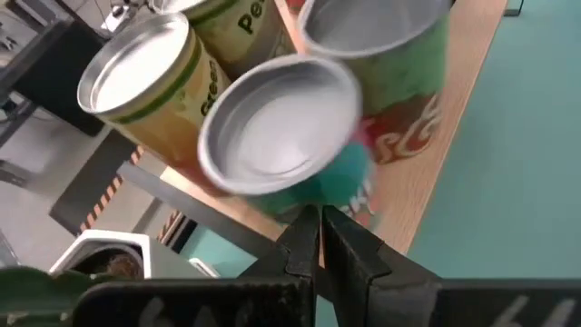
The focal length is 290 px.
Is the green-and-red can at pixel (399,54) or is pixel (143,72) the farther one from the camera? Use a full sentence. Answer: Of the green-and-red can at pixel (399,54) and pixel (143,72), the more distant from the viewpoint is pixel (143,72).
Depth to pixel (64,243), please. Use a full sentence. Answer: The estimated depth of pixel (64,243) from the camera is 174.5 cm.
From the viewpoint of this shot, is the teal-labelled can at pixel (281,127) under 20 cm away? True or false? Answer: true
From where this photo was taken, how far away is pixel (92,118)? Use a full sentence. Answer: Seen from the camera, pixel (92,118) lies at a depth of 213.0 cm.
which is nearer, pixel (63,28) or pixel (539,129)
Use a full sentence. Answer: Looking at pixel (63,28) and pixel (539,129), the camera sits closer to pixel (539,129).
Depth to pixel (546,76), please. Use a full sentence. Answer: From the viewpoint of this photo, pixel (546,76) is 31.6 cm away.
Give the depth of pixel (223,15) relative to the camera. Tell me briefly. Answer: Pixel (223,15) lies at roughly 15.8 cm from the camera.
